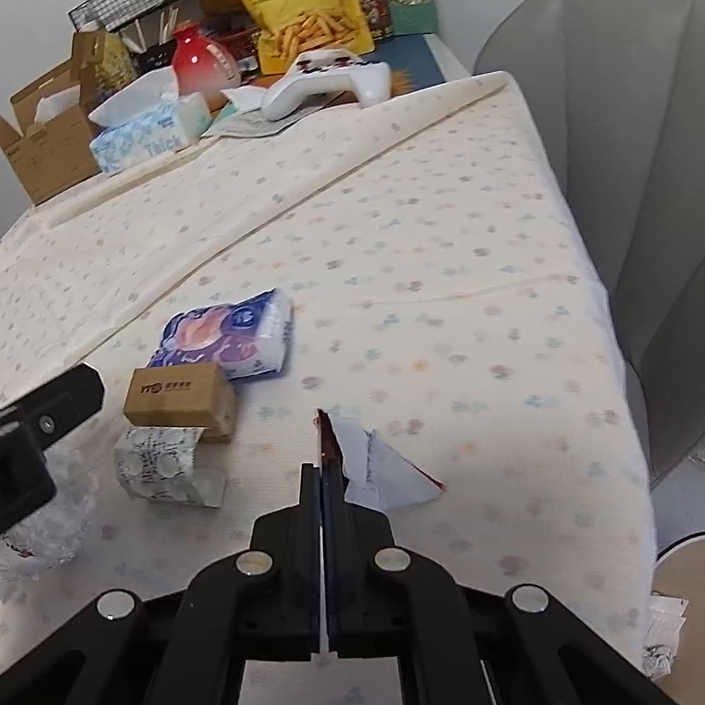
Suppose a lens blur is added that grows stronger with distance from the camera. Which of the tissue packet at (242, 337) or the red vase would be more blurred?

the red vase

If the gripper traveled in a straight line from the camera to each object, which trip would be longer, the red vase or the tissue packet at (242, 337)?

the red vase

